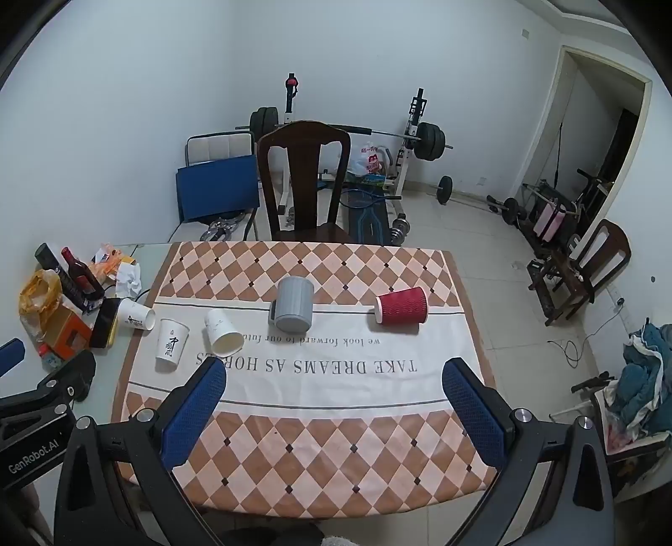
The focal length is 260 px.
Seen from the camera, does reaching the plain white cup at pixel (131, 313) from its left put the hand between the red ribbed cup at pixel (407, 305) and the plain white cup at pixel (131, 313)?
1) yes 2) no
=> 2) no
Were this image turned on its side counterclockwise, would the red ribbed cup at pixel (407, 305) be shown below or above the plain white cup at pixel (131, 313)?
1) below 2) above
=> 2) above
